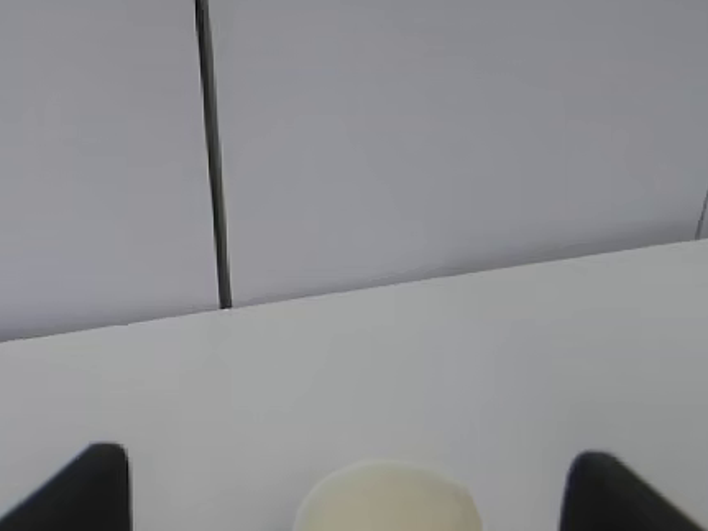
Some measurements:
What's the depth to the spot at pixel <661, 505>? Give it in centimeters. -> 10 centimeters from the camera.
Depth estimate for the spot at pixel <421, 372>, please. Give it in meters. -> The depth is 0.51 meters.
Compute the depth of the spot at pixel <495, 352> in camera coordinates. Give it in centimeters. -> 53 centimeters, roughly.
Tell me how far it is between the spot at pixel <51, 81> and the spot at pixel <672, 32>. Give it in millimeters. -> Close to 407 millimeters.
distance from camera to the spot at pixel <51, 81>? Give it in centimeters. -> Depth: 46 centimeters.
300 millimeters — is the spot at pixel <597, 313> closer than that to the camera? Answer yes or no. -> No.
